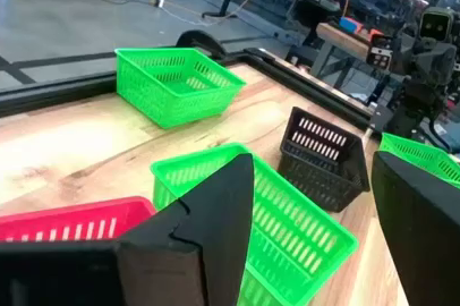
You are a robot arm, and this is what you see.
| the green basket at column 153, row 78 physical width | 16.8 cm |
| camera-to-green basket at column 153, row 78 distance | 43.6 cm |
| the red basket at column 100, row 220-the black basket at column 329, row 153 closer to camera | the red basket |
